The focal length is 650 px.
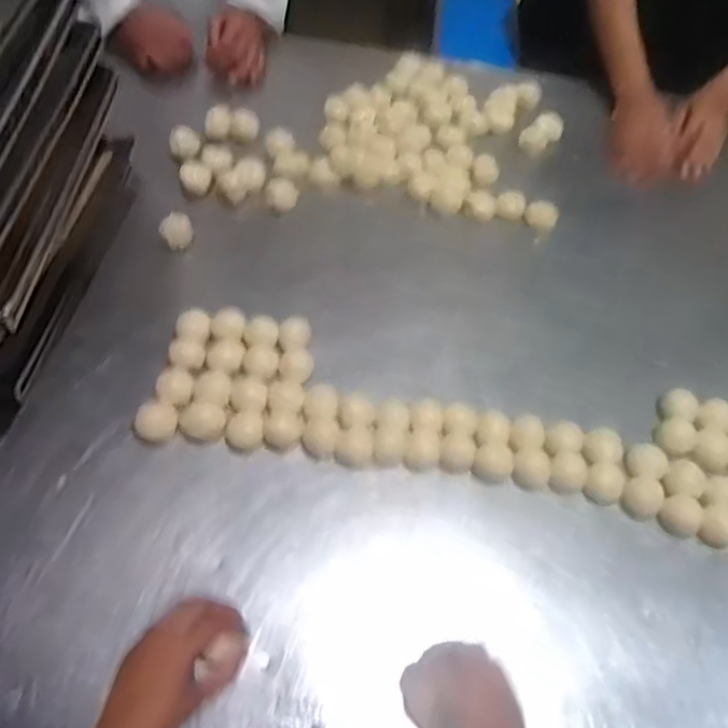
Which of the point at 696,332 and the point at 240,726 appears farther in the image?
the point at 696,332

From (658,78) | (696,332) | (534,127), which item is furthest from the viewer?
(658,78)

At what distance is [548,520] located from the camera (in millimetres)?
694

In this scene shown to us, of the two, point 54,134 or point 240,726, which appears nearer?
point 240,726

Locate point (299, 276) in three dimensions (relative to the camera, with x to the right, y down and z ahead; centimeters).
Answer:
(-8.5, -11.8, 86.7)

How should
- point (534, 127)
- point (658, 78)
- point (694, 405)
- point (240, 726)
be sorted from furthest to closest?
point (658, 78) → point (534, 127) → point (694, 405) → point (240, 726)

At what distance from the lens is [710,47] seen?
1.028 m

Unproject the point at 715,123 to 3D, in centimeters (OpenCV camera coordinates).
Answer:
(53.3, -36.5, 96.4)

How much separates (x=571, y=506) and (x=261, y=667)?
353 millimetres

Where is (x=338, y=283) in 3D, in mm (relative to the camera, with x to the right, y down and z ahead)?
(-33, -107, 865)

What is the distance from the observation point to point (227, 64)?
3.288 feet

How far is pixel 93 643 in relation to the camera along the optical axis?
0.605 metres

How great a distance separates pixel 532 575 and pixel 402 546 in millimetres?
138

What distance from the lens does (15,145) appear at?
1.960ft

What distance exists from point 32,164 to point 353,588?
1.709 ft

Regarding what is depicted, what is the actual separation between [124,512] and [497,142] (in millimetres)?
724

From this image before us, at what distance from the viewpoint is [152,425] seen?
707 millimetres

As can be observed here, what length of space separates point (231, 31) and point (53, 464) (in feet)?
2.286

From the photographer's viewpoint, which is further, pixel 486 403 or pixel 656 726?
pixel 486 403

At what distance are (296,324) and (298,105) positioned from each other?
531 mm

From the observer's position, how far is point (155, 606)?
62.6cm

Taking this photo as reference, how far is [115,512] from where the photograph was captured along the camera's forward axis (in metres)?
0.668

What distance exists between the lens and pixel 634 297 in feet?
2.845
